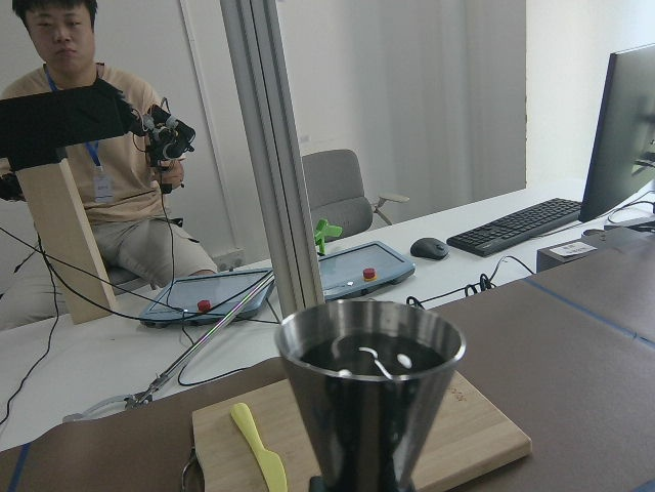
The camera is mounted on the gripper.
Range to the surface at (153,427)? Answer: 0.62 m
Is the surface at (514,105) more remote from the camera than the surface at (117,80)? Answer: Yes
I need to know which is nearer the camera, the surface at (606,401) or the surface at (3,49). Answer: The surface at (606,401)
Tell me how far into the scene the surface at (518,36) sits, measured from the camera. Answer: 2.18 m
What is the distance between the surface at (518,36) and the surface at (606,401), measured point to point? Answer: 2.07 m
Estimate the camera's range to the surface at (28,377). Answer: 0.99 m
